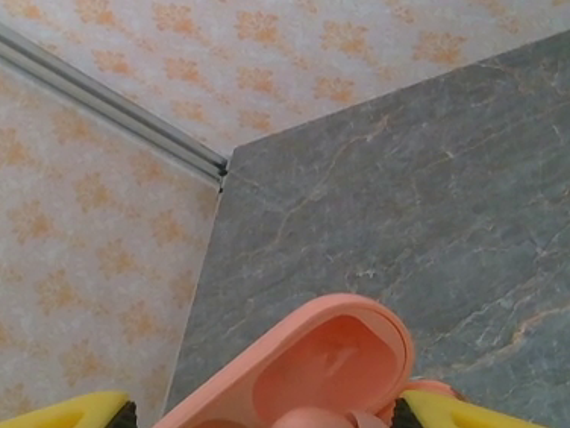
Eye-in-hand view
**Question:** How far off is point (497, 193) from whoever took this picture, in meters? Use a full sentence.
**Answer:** The distance between the lens and point (497, 193) is 0.518 meters.

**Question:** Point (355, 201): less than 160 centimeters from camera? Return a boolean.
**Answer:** True

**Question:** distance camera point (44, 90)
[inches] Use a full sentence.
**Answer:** The depth of point (44, 90) is 30.1 inches.

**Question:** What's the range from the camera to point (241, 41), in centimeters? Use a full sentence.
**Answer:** The estimated depth of point (241, 41) from the camera is 65.0 centimeters.

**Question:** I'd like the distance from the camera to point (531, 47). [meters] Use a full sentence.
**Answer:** Looking through the camera, point (531, 47) is about 0.555 meters away.

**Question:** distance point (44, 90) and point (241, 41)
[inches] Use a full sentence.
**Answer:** The distance from point (44, 90) to point (241, 41) is 11.6 inches.

